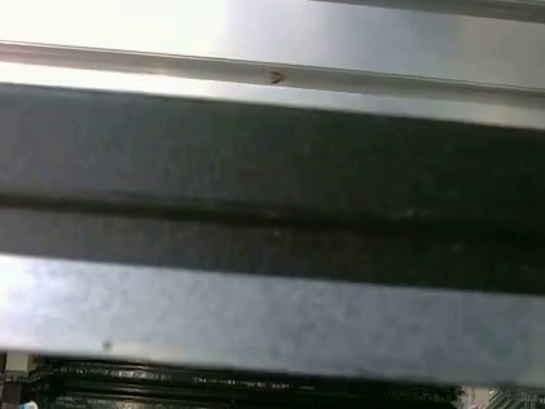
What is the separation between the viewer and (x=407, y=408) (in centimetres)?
17.4

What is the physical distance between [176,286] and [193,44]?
0.20 meters

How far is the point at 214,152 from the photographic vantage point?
1.43 inches

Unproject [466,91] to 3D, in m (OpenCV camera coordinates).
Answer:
(0.085, -0.049, 0.221)

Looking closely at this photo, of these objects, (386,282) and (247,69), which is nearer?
(386,282)

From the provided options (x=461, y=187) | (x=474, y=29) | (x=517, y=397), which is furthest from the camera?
(x=474, y=29)

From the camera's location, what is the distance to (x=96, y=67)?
226 millimetres

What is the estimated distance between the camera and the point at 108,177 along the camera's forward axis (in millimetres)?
37

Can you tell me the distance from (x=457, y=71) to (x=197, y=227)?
0.21 metres

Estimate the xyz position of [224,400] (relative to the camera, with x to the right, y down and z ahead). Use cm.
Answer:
(-1.7, 6.9, 17.8)

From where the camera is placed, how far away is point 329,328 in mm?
35

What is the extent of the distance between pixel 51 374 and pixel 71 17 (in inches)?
5.78

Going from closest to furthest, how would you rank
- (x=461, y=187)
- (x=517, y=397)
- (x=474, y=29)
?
(x=461, y=187), (x=517, y=397), (x=474, y=29)

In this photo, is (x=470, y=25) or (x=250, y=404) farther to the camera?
(x=470, y=25)

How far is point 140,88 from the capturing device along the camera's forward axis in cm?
22.5

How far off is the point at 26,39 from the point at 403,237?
232mm

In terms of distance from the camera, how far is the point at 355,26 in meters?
0.22

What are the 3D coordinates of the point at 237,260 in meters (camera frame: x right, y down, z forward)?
(-0.002, 0.004, 0.036)

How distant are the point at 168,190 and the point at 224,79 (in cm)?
19.6

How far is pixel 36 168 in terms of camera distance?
0.04m

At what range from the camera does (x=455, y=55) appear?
8.70 inches

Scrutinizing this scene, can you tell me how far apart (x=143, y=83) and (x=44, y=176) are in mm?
198
